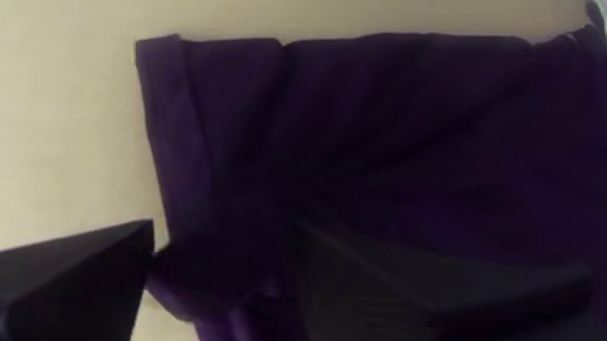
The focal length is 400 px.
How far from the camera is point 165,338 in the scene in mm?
150

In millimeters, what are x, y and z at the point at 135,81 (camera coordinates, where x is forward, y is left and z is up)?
(205, 92, 49)

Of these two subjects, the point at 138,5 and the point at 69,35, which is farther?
the point at 138,5

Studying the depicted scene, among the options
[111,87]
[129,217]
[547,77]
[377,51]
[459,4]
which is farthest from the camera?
[459,4]

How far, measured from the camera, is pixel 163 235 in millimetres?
171

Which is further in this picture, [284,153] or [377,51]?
[377,51]

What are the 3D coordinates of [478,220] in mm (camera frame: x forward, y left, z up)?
(218, -102, -30)

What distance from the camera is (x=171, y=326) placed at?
0.500ft

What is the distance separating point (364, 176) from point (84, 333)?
163mm

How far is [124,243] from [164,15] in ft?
0.660

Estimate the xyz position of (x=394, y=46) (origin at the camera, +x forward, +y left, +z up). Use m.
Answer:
(0.241, -0.059, 0.076)

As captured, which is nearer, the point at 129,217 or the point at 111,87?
the point at 129,217

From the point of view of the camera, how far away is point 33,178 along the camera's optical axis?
16.1 cm

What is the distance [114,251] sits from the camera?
75 millimetres

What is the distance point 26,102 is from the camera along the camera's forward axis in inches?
6.94

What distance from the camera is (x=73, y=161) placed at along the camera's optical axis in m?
0.172

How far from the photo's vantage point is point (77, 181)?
16.8 cm

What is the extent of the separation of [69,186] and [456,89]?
0.747 ft

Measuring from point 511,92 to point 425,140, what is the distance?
0.102 m

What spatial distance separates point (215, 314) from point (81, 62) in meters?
0.159

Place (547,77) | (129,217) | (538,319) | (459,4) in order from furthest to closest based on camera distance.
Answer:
(459,4) > (547,77) > (129,217) > (538,319)

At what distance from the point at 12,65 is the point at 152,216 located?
0.418 ft

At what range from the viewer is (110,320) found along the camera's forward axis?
0.243 feet
